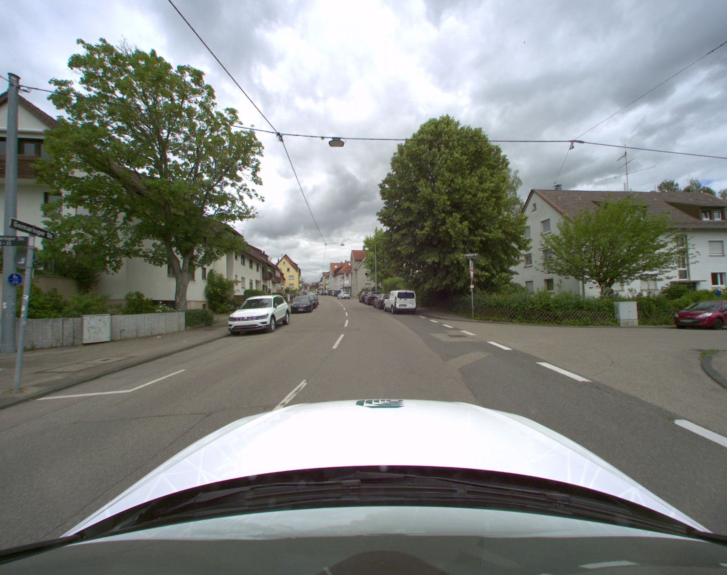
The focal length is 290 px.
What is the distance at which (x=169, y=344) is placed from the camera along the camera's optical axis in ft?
36.1

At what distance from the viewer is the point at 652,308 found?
16.2 meters

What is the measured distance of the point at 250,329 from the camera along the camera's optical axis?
12.4 m

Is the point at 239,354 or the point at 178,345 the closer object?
the point at 239,354

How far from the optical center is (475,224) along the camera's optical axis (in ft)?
65.4

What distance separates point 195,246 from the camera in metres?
14.1

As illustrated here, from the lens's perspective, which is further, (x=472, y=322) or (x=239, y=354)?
(x=472, y=322)

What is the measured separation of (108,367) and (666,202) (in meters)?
41.8

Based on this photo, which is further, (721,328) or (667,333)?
(721,328)

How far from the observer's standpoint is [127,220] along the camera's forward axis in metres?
14.0

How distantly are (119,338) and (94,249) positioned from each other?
3807mm

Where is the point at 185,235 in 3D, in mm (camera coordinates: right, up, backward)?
(-8450, 2432, -14186)

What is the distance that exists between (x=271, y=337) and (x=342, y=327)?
3.66 metres

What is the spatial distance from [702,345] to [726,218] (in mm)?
28129

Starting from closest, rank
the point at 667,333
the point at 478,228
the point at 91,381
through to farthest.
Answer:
the point at 91,381, the point at 667,333, the point at 478,228

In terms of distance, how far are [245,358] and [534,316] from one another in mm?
15809

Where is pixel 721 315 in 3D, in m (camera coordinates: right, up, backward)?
(17.73, -1.36, -13.51)

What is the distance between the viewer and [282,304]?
1585cm

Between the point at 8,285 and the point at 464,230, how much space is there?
21.2 meters

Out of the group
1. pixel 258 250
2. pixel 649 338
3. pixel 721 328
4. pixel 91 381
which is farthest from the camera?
pixel 258 250

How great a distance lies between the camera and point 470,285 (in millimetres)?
18238

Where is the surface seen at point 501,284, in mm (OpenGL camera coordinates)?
(9484, 181, -19413)

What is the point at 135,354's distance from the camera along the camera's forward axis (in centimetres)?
917
